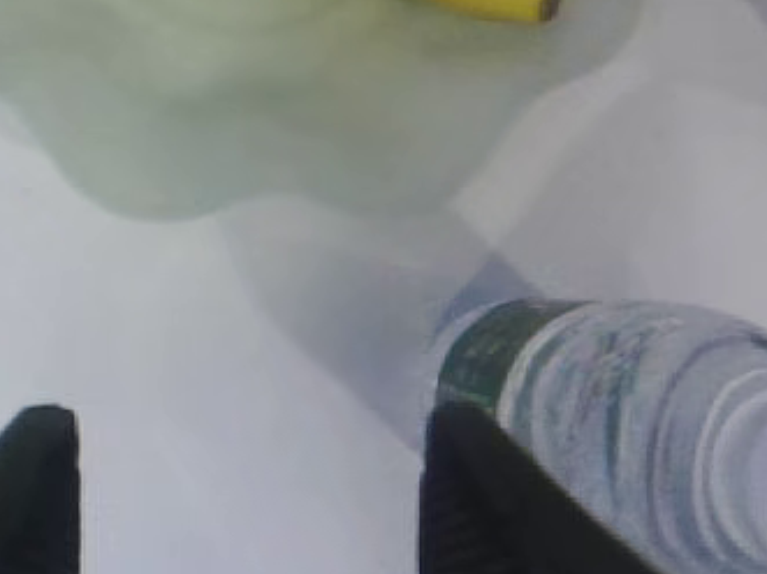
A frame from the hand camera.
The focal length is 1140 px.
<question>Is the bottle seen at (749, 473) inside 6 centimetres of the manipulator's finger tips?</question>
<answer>no</answer>
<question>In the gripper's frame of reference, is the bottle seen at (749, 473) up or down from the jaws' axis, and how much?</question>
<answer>down by 3.3 centimetres</answer>
